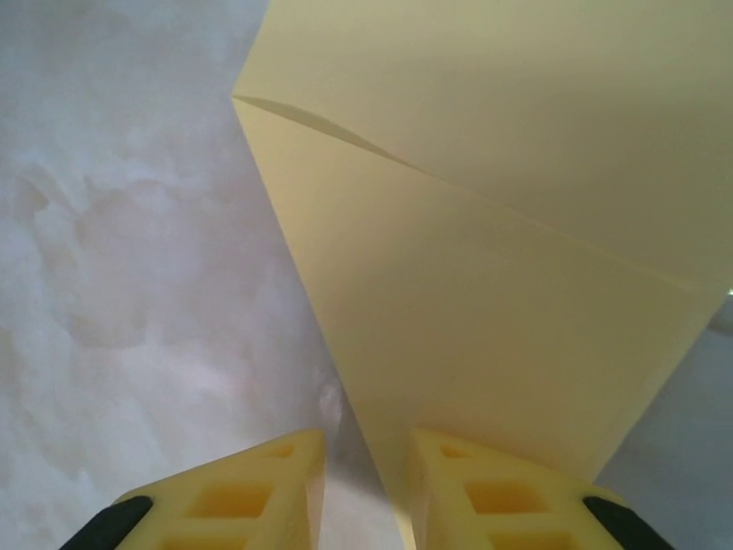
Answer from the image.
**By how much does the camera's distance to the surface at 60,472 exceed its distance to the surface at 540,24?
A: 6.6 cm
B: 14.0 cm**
A

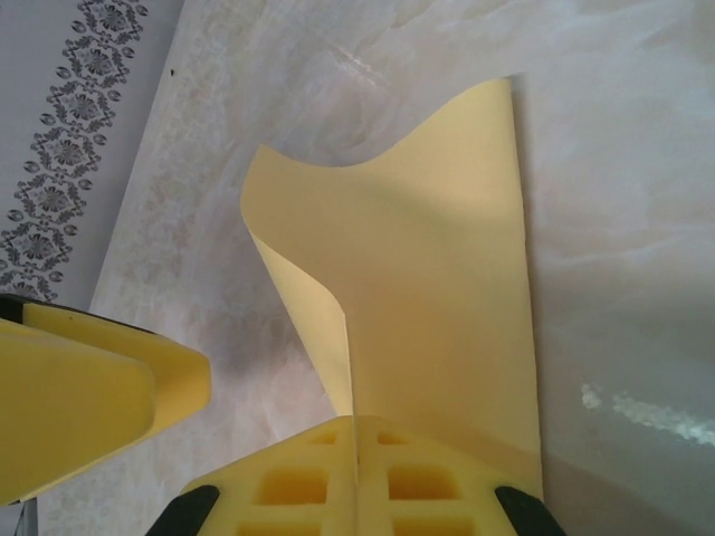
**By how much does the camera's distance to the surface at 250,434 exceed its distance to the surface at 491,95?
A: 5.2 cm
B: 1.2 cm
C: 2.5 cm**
A

